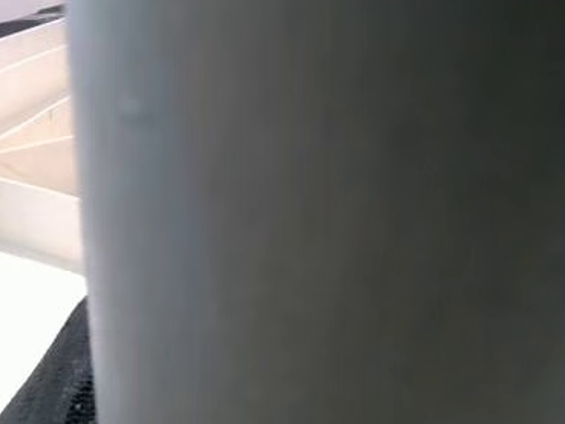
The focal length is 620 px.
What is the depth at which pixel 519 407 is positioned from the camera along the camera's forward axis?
0.182 ft

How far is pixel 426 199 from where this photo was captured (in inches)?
1.76

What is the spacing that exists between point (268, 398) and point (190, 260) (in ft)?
0.047

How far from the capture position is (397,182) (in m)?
0.044

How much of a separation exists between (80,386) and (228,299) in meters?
0.027

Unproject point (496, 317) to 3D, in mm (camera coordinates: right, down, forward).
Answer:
(16, 8, 50)

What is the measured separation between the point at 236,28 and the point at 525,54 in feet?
0.061

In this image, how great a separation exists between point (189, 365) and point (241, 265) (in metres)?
0.012

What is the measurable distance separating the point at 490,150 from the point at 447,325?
0.048ft

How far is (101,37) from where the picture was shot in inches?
1.86

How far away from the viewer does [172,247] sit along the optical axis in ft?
0.163

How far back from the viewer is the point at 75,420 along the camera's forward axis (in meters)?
0.063

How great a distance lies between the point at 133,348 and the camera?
5.6 centimetres

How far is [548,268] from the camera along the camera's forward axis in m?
0.048

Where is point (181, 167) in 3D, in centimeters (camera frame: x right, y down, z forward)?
(-0.8, -0.3, 4.7)

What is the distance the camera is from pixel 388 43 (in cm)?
4.1

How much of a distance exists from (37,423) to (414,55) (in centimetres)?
5.2

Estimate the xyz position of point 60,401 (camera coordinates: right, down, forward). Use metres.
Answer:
(-0.024, 0.020, 0.064)
